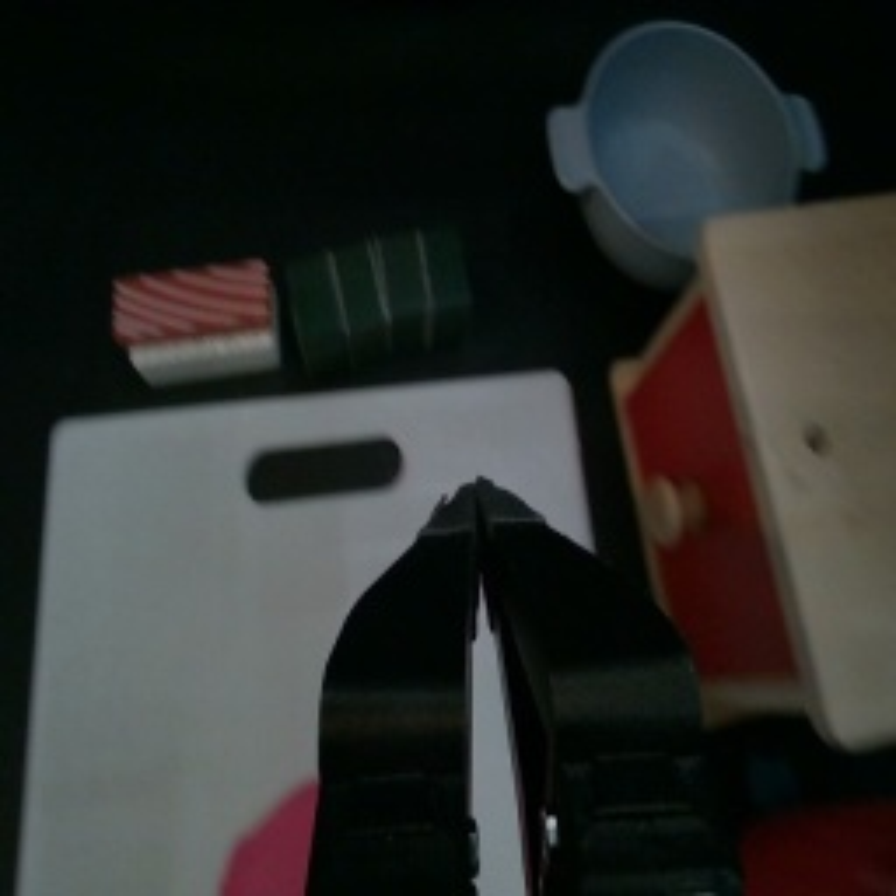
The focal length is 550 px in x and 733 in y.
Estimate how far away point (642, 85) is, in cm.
34.2
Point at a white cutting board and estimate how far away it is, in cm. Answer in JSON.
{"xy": [211, 666], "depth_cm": 26.9}
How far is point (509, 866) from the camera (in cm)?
25.8
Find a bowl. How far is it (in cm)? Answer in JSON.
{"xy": [691, 141], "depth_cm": 35.7}
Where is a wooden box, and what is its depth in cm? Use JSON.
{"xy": [824, 386], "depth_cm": 19.5}
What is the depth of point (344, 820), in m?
0.068
